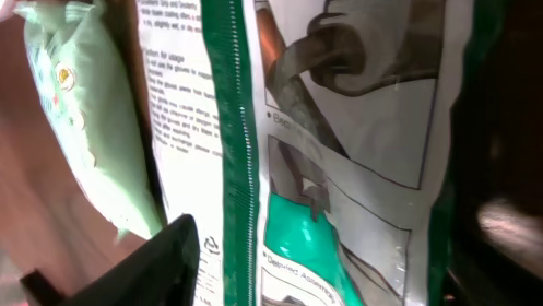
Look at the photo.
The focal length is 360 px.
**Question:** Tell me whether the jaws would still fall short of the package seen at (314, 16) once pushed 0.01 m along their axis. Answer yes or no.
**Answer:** yes

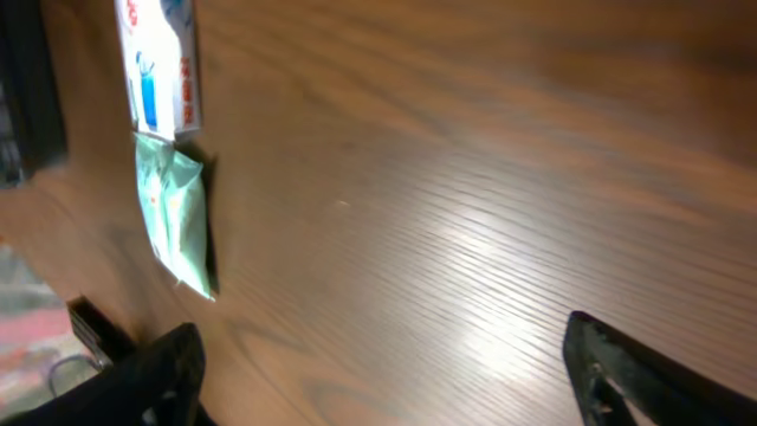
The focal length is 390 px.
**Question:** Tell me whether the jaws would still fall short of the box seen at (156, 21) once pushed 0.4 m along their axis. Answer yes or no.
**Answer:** no

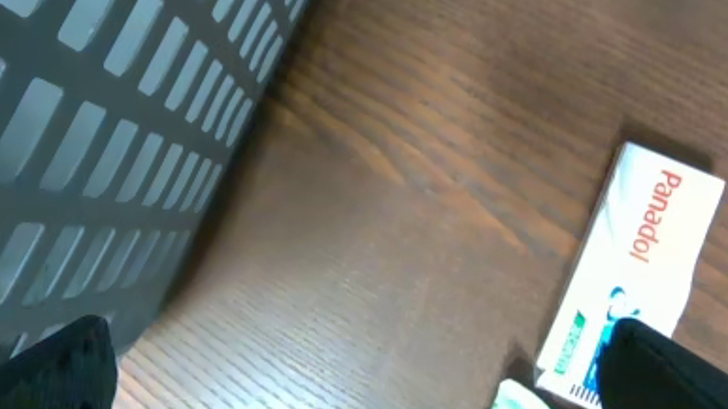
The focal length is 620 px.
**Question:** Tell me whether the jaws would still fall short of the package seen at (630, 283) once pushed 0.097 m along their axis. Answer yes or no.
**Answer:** yes

